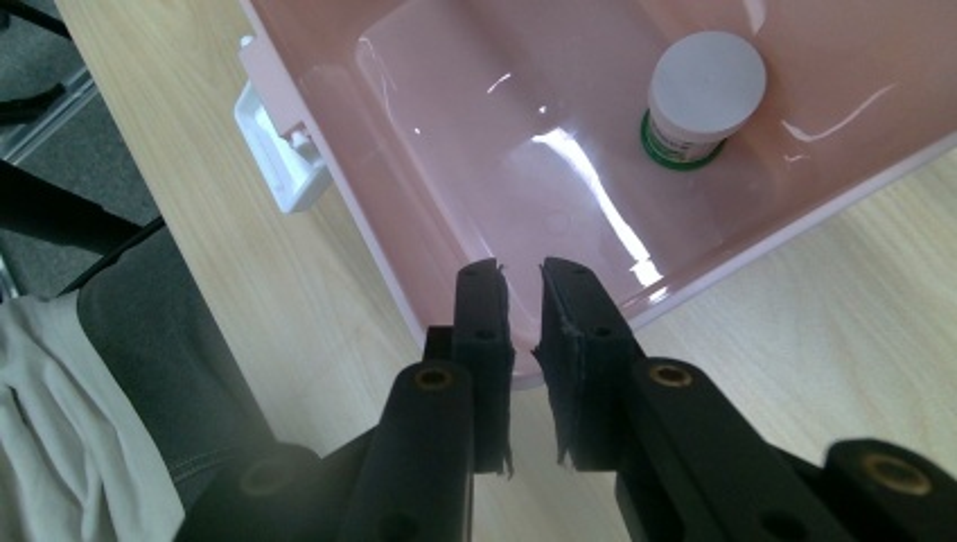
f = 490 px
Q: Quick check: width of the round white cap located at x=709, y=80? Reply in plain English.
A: Width-wise, the round white cap located at x=709, y=80 comes in at 40 millimeters.
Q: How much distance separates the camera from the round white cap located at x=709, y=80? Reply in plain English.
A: The round white cap located at x=709, y=80 appears at a camera distance of 182 millimeters.
